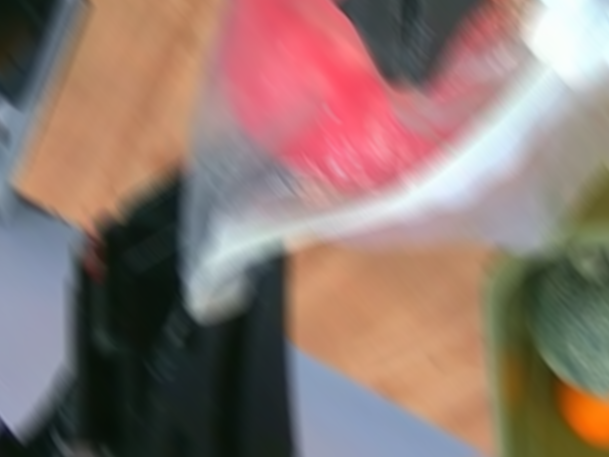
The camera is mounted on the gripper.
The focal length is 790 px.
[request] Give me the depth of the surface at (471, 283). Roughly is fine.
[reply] approximately 26 inches
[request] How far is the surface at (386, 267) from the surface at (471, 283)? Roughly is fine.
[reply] approximately 3 inches
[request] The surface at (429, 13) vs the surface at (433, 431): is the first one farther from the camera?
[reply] no
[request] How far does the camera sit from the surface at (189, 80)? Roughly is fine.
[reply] approximately 23 inches
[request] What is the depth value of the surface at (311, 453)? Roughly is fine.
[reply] approximately 34 inches
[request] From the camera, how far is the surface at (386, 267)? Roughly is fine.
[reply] approximately 27 inches
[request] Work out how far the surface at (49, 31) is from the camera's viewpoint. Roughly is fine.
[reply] approximately 23 inches
